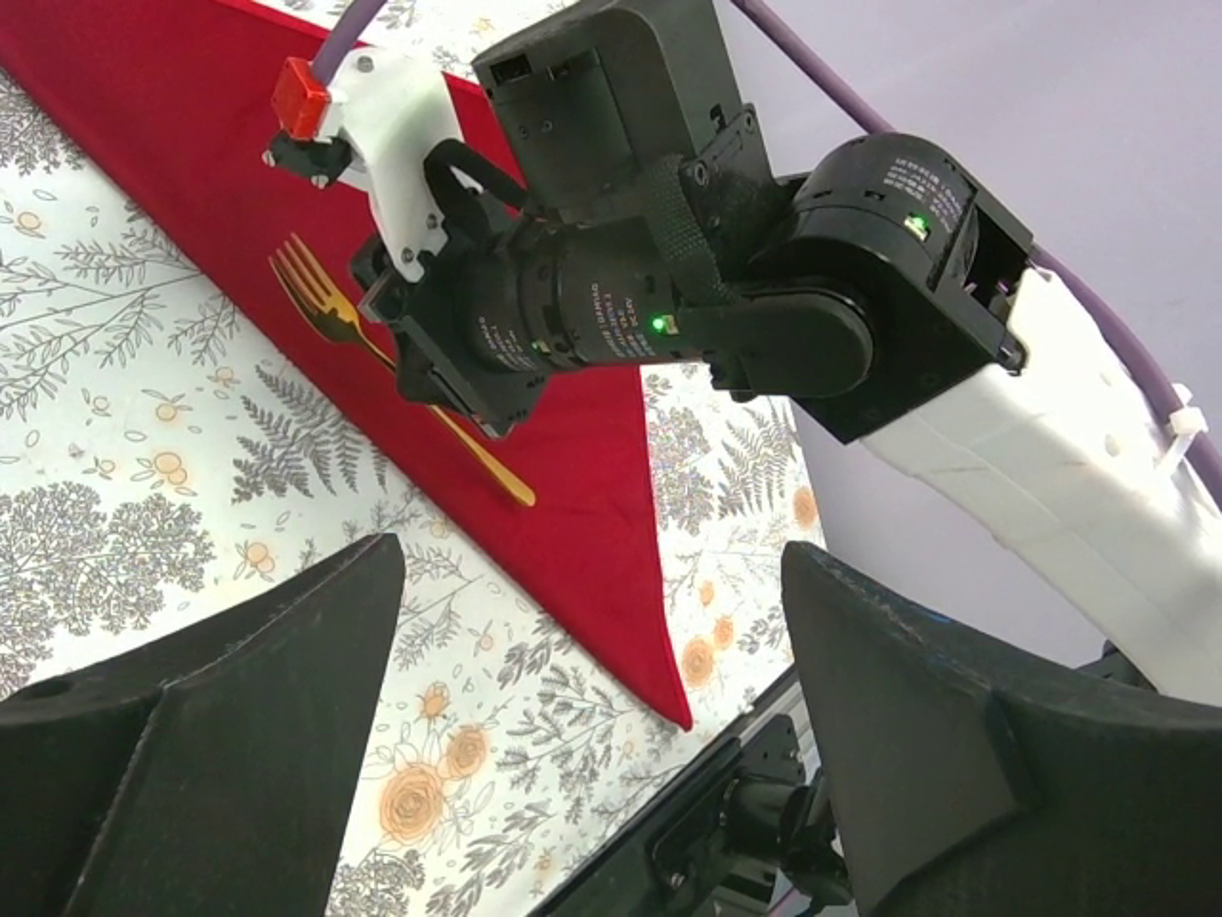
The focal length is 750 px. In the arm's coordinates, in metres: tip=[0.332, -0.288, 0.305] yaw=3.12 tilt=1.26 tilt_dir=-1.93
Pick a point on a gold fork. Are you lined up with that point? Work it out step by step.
Gold fork: pixel (312, 291)
Spot straight below the gripper: (162, 603)
Gap right in the picture ≈ 0.046 m
Gap up in the picture ≈ 0.167 m
Picture right, in the arm's axes = (cos(yaw), sin(yaw)) = (cos(3.12), sin(3.12)) = (-1.000, 0.022)
Picture up, in the arm's axes = (-sin(yaw), cos(yaw)) = (-0.022, -1.000)
Move = gap right × picture right + gap up × picture up = 0.046 × (-1.000, 0.022) + 0.167 × (-0.022, -1.000) = (-0.050, -0.166) m
New position = tip + move = (0.332, -0.288) + (-0.050, -0.166) = (0.282, -0.454) m
Distance to move = √((-0.050)² + (-0.166)²) = 0.173 m
Lined up (within 0.02 m)? 0.173 ≥ 0.02, so no
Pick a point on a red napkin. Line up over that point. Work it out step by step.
Red napkin: pixel (159, 85)
Spot straight below the gripper: (162, 603)
Gap right in the picture ≈ -0.039 m
Gap up in the picture ≈ 0.246 m
Picture right, in the arm's axes = (cos(yaw), sin(yaw)) = (cos(3.12), sin(3.12)) = (-1.000, 0.022)
Picture up, in the arm's axes = (-sin(yaw), cos(yaw)) = (-0.022, -1.000)
Move = gap right × picture right + gap up × picture up = -0.039 × (-1.000, 0.022) + 0.246 × (-0.022, -1.000) = (0.034, -0.247) m
New position = tip + move = (0.332, -0.288) + (0.034, -0.247) = (0.366, -0.535) m
Distance to move = √(0.034² + (-0.247)²) = 0.249 m
Lined up already (within 0.02 m)? 0.249 ≥ 0.02, so no
